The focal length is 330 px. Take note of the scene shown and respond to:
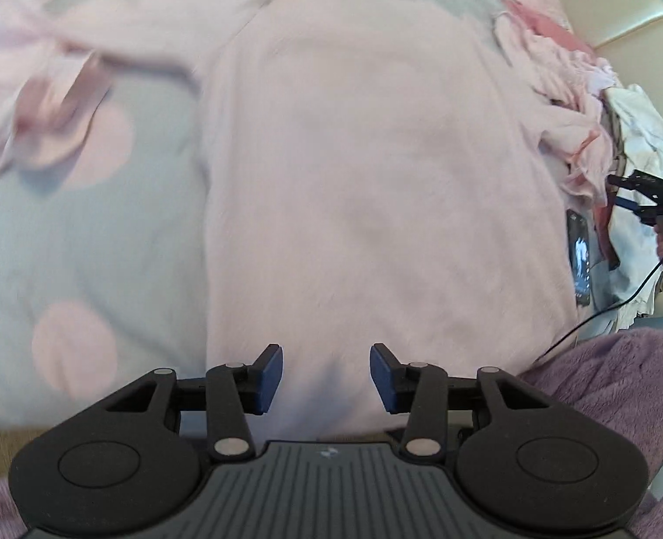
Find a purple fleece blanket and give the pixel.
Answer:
(602, 376)

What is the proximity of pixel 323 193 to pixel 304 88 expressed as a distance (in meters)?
0.098

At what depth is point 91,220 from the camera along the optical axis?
0.577 ft

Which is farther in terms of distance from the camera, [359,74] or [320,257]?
[359,74]

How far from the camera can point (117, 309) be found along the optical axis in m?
0.179

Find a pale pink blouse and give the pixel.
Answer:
(371, 192)

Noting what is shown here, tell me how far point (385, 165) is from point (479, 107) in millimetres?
192

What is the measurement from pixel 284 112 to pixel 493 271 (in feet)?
0.796

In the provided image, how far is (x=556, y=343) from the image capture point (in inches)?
14.96

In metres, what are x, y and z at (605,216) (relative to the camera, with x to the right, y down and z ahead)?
(0.572, -0.113, 0.494)

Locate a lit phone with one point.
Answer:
[580, 262]

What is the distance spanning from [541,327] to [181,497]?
0.429 metres

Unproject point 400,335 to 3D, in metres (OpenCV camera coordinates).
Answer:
(0.055, 0.052, 0.254)

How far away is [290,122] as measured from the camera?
0.749 feet

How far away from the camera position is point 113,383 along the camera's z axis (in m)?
0.171

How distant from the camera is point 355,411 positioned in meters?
0.242

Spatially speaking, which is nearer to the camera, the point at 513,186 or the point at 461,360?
the point at 461,360

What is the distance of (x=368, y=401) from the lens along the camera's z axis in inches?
9.73

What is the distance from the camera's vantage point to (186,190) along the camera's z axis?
0.207 m

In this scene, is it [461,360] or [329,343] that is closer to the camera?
[329,343]
